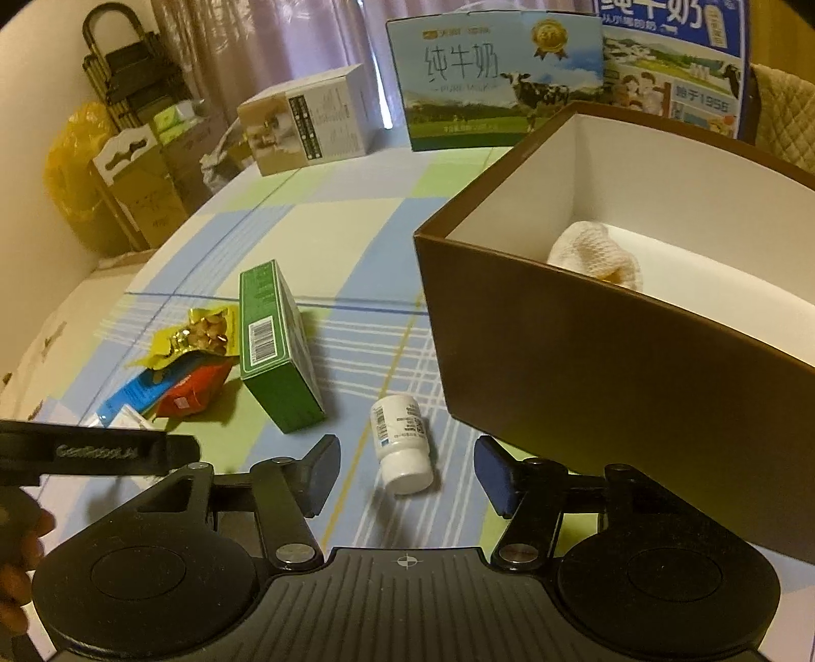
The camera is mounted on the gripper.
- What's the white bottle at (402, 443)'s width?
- 2.6 centimetres
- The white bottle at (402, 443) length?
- 5.3 centimetres
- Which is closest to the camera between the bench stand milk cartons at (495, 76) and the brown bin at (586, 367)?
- The brown bin
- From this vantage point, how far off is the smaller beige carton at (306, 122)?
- 46.9 centimetres
